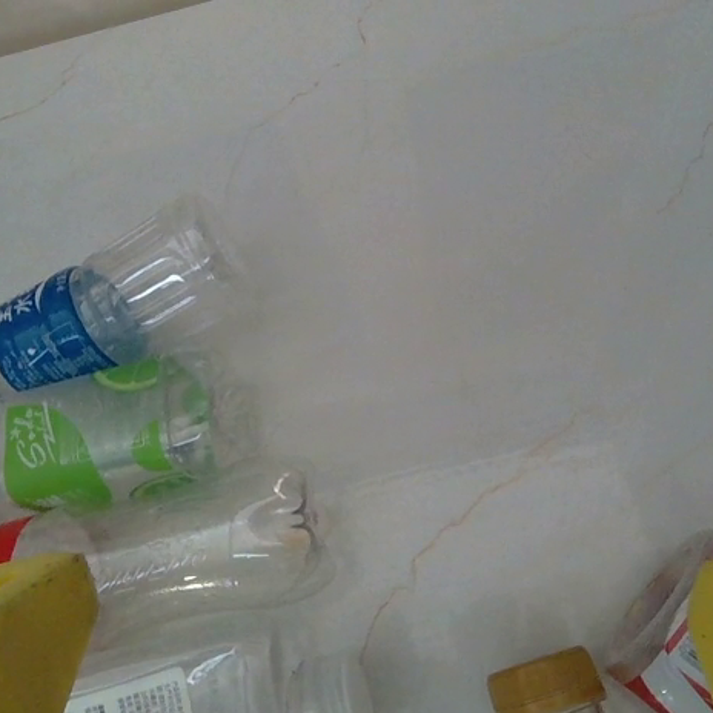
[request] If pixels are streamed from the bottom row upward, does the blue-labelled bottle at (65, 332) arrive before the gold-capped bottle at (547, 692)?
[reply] No
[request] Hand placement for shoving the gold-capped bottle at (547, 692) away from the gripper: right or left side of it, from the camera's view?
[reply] Left
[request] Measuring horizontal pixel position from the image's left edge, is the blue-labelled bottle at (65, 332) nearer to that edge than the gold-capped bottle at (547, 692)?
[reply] Yes
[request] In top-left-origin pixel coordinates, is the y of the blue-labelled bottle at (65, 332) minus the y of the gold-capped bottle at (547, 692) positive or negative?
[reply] Negative
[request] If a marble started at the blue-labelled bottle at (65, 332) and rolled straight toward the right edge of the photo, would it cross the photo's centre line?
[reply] Yes
